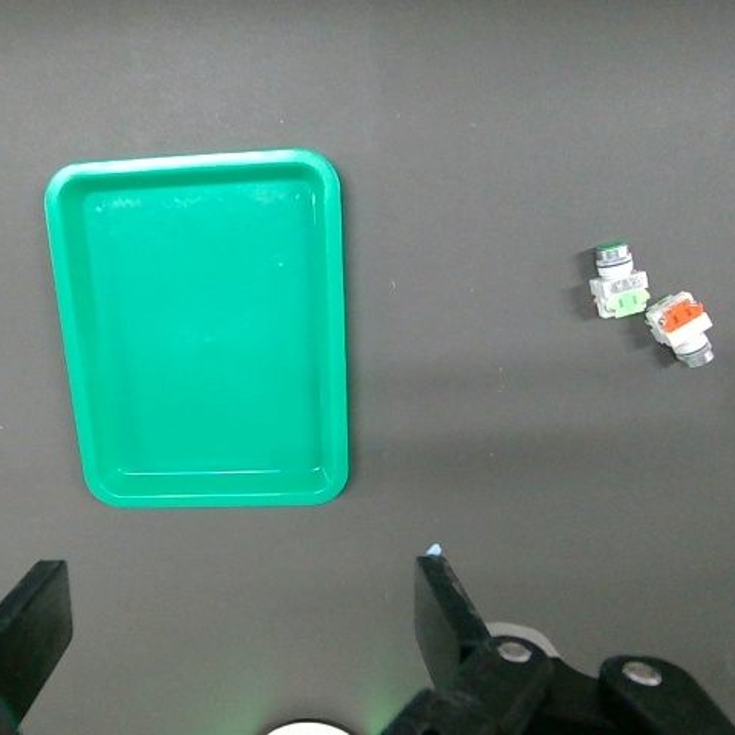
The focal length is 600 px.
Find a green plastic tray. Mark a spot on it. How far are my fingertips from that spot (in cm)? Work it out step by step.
Where the fingertips would meet: at (244, 598), depth: about 16.4 cm
Green plastic tray: at (196, 264), depth: about 55.9 cm
Ahead = object depth - fingertip depth = 55.9 - 16.4 = 39.5 cm
Right of the fingertips: about -7.0 cm
Down from the fingertips: about -16.6 cm
Total distance = sqrt(ahead^2 + right^2 + down^2) = sqrt(39.5^2 + (-7.0)^2 + (-16.6)^2) = 43.4 cm
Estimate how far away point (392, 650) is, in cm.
64.3
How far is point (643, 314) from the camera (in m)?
0.541
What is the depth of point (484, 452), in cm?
58.3
